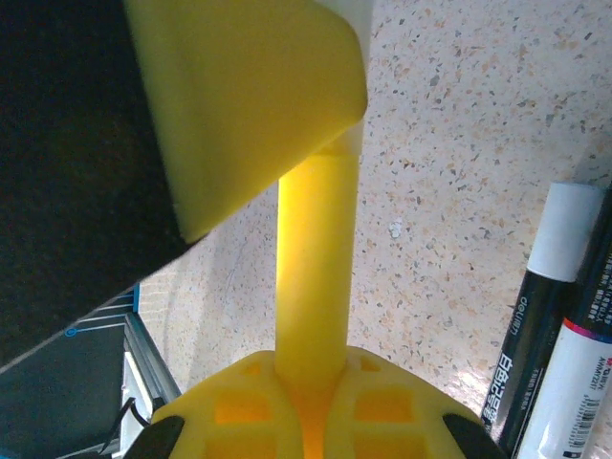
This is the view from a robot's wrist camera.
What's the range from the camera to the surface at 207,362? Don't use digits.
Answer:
Three hundred eighty-four millimetres
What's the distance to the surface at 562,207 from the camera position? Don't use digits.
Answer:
One hundred eighteen millimetres
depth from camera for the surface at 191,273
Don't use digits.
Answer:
Four hundred fifteen millimetres
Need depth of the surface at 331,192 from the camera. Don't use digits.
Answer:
Sixty-nine millimetres
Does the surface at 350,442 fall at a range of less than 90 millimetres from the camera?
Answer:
Yes
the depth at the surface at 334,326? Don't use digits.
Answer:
Seventy-six millimetres
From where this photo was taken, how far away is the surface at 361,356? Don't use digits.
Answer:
Eighty-five millimetres
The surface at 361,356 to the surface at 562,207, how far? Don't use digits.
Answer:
Eighty-five millimetres
